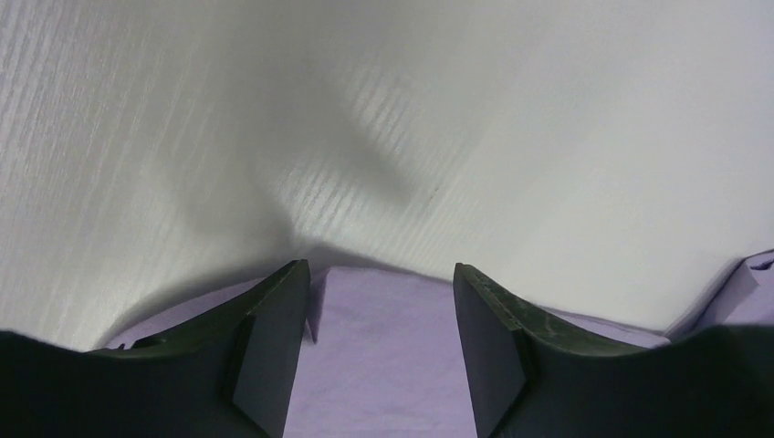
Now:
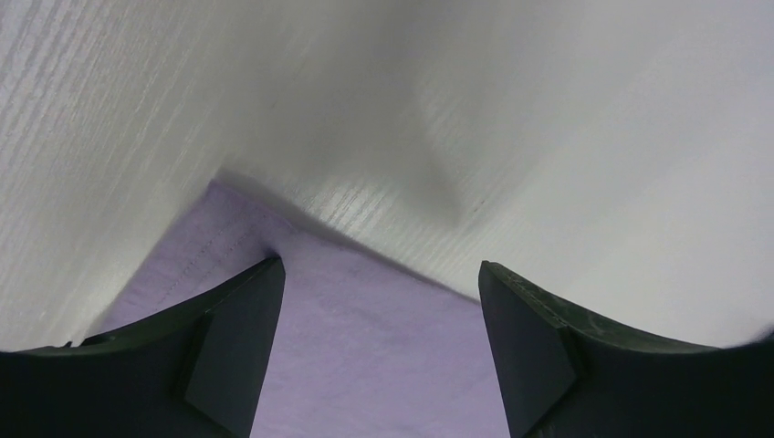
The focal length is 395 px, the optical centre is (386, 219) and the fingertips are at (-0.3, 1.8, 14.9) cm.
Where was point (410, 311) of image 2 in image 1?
[382, 299]
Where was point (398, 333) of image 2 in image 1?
[373, 322]
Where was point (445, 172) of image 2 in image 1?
[398, 164]
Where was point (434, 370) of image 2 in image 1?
[413, 351]
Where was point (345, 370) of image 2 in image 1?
[329, 364]
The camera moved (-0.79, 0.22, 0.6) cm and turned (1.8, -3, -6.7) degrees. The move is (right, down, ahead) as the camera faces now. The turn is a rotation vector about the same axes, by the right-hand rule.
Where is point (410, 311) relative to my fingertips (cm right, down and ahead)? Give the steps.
Same point in image 1: (382, 299)
Lens distortion: small
Without the rotation = (382, 299) rotated by (-1.8, 3, 6.7) degrees = (393, 312)
Shift in x = 393 - 410 = -17 px
Pixels from centre = 393 - 386 = 7 px
Depth = (focal length · move right - pixels from centre · move ahead) / shift = (395 · (-0.79) - 7 · 0.6) / (-17) = (-312.05 - 4.2) / (-17) = -316.25 / (-17) = 18.6 cm
Right of the camera = (x - centre x) · depth / focal length = (410 - 386) · 18.6 / 395 = 1.1 cm
Down from the camera = (y - centre y) · depth / focal length = (311 - 219) · 18.6 / 395 = 4.3 cm
From the fingertips = (right, down, depth) - fingertips = (1.1, 4.3, 18.6) - (-0.3, 1.8, 14.9) = (1.4, 2.5, 3.7) cm
Between the fingers? no
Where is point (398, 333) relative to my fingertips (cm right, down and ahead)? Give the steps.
Same point in image 1: (373, 322)
Lens distortion: small
Without the rotation = (373, 322) rotated by (-1.8, 3, 6.7) degrees = (381, 334)
Shift in x = 381 - 398 = -17 px
Pixels from centre = 381 - 386 = -5 px
Depth = (focal length · move right - pixels from centre · move ahead) / shift = (395 · (-0.79) - (-5) · 0.6) / (-17) = (-312.05 - (-3)) / (-17) = -309.05 / (-17) = 18.2 cm
Right of the camera = (x - centre x) · depth / focal length = (398 - 386) · 18.2 / 395 = 0.6 cm
Down from the camera = (y - centre y) · depth / focal length = (333 - 219) · 18.2 / 395 = 5.3 cm
From the fingertips = (right, down, depth) - fingertips = (0.6, 5.3, 18.2) - (-0.3, 1.8, 14.9) = (0.9, 3.5, 3.3) cm
Between the fingers? no
